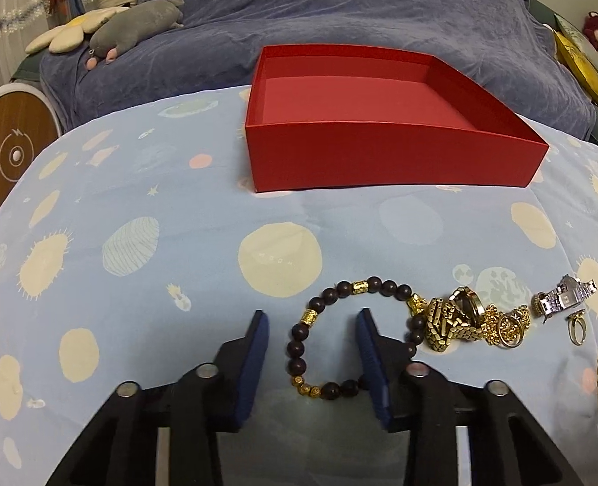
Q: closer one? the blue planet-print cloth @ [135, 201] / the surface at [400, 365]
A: The surface at [400, 365]
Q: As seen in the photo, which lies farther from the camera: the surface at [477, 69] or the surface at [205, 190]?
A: The surface at [477, 69]
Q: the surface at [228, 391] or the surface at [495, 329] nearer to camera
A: The surface at [228, 391]
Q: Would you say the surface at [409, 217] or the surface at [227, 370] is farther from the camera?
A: The surface at [409, 217]
